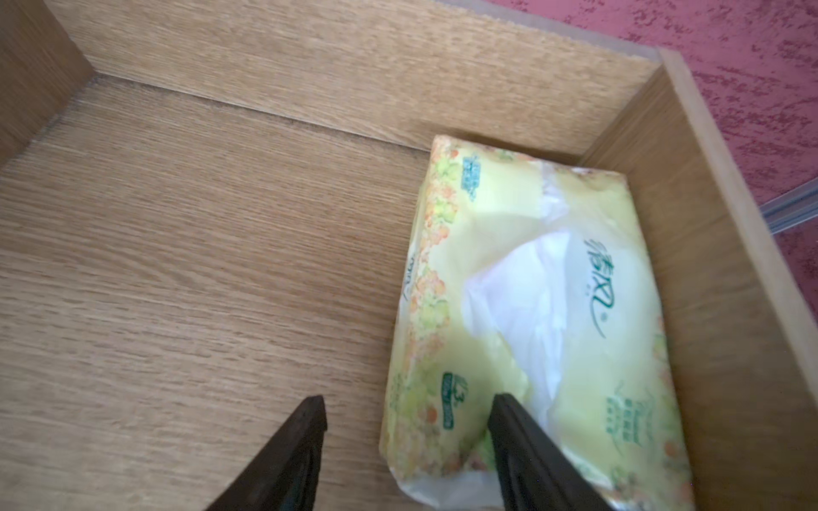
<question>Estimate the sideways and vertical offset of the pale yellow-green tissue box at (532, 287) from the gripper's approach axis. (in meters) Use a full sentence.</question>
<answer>Aligning the claw with the pale yellow-green tissue box at (532, 287) in the end effector's frame takes 0.04m to the right and 0.03m up.</answer>
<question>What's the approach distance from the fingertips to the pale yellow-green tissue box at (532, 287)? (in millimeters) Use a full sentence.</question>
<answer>Along the tool axis, the pale yellow-green tissue box at (532, 287) sits beyond the tool tip by 20mm.</answer>
